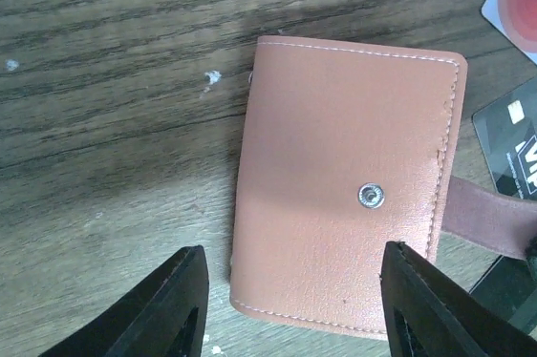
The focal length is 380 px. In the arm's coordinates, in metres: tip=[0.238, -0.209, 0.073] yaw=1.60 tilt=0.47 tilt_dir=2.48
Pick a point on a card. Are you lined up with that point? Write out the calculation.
Card: at (522, 136)
Where the gripper would land: (258, 216)
Error right in the picture ≈ 0.148 m
Error up in the picture ≈ 0.022 m
Picture right, in the arm's axes = (cos(yaw), sin(yaw)) = (cos(1.60), sin(1.60)) = (-0.029, 1.000)
Picture up, in the arm's axes = (-sin(yaw), cos(yaw)) = (-1.000, -0.029)
Move = error right · picture right + error up · picture up = 0.148 · (-0.029, 1.000) + 0.022 · (-1.000, -0.029) = (-0.026, 0.147) m
New position = tip + move = (0.238, -0.209) + (-0.026, 0.147) = (0.212, -0.062) m
Distance to move = √((-0.026)² + 0.147²) = 0.149 m
Lined up (within 0.02 m)? 0.149 ≥ 0.02, so no
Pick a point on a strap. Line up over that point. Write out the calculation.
Strap: at (498, 222)
Where the gripper would land: (258, 216)
Error right in the picture ≈ 0.070 m
Error up in the picture ≈ 0.003 m
Picture right, in the arm's axes = (cos(yaw), sin(yaw)) = (cos(1.60), sin(1.60)) = (-0.029, 1.000)
Picture up, in the arm's axes = (-sin(yaw), cos(yaw)) = (-1.000, -0.029)
Move = error right · picture right + error up · picture up = 0.070 · (-0.029, 1.000) + 0.003 · (-1.000, -0.029) = (-0.005, 0.070) m
New position = tip + move = (0.238, -0.209) + (-0.005, 0.070) = (0.233, -0.139) m
Distance to move = √((-0.005)² + 0.070²) = 0.070 m
Lined up before moving (within 0.02 m)? 0.070 ≥ 0.02, so no
